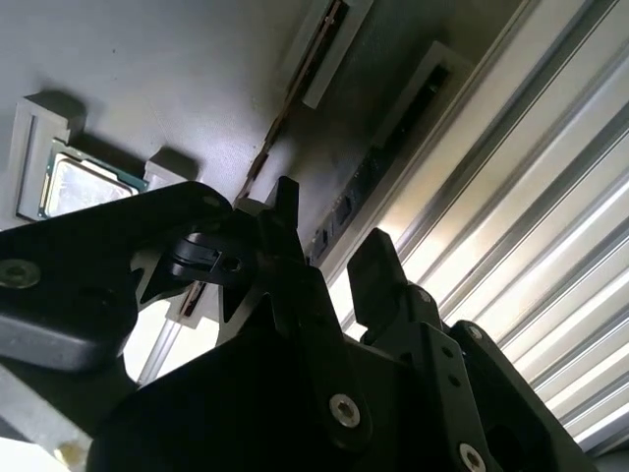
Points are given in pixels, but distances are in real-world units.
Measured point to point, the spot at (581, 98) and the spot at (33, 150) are 21.0 centimetres apart.
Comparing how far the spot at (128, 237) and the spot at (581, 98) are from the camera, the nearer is the spot at (128, 237).
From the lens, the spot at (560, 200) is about 16.8 centimetres away.
